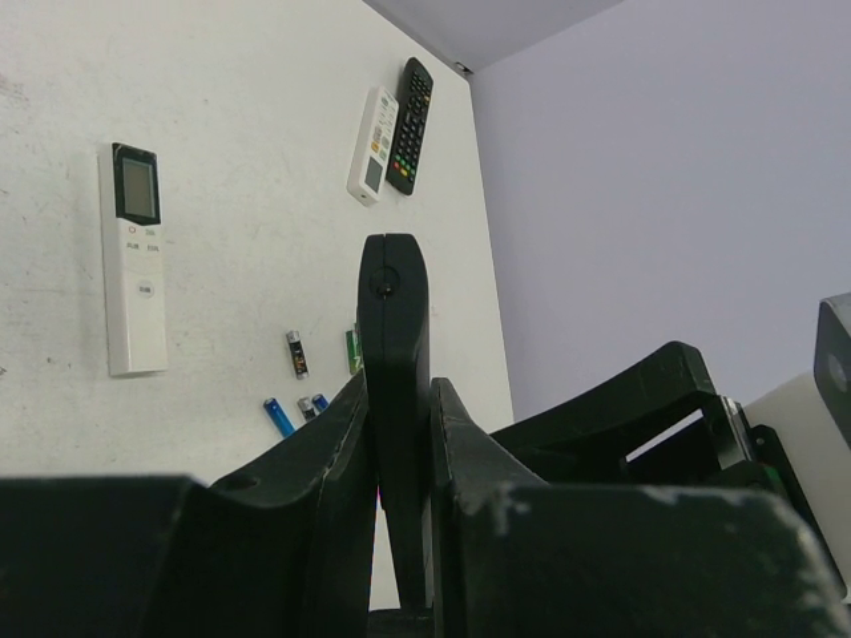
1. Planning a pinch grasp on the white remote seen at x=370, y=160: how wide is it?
About 1.6 in, judging by the image.
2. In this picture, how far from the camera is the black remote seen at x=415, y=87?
Close to 25.8 in.
